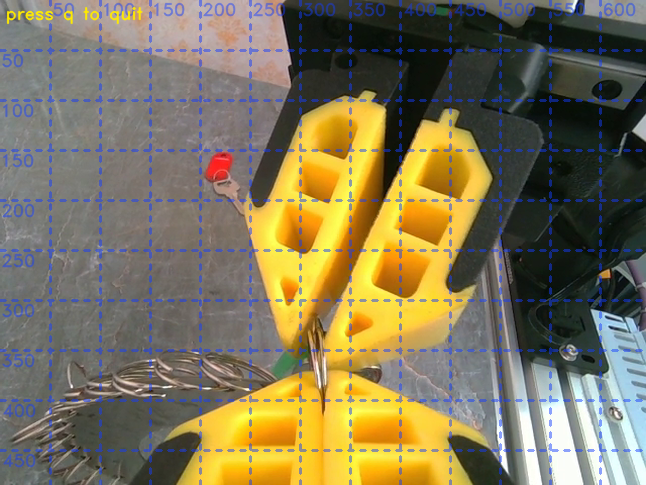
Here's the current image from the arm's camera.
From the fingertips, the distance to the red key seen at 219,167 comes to 36.0 cm.
